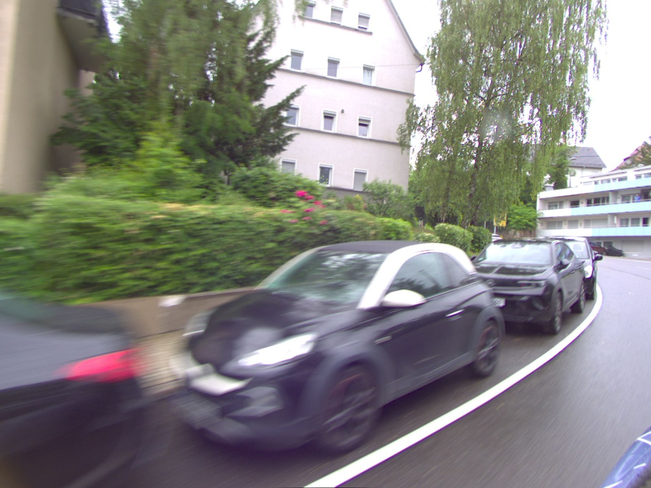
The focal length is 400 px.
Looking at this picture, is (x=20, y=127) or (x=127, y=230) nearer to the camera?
(x=127, y=230)

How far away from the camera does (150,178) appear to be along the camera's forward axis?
7.35 metres

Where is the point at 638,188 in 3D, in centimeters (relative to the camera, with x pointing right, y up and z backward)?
(3754, 646, -4831)

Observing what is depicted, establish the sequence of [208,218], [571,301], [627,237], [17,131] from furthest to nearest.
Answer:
[627,237] > [17,131] > [571,301] > [208,218]

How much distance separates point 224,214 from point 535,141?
1974cm

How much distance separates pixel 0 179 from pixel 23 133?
1.76m

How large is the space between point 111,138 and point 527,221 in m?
58.3

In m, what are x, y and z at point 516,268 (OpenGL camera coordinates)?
(3.10, -0.38, -6.54)

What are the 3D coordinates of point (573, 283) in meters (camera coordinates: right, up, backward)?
(4.56, -0.69, -7.43)

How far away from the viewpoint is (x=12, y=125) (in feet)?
29.8

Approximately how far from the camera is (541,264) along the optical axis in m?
6.90

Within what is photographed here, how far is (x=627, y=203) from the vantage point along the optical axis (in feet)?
157

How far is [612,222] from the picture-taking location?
163 ft

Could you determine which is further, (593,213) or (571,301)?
(593,213)

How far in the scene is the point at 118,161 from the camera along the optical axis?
944 cm

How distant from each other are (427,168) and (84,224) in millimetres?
15244

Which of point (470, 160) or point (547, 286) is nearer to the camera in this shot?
point (547, 286)

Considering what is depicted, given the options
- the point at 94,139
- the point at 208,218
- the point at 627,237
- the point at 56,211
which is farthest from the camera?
the point at 627,237

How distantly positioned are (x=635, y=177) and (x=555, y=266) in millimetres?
52537

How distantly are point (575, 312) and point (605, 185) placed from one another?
5249 cm

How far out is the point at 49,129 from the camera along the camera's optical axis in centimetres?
1208

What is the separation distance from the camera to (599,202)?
5725cm

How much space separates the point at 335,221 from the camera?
7.68m
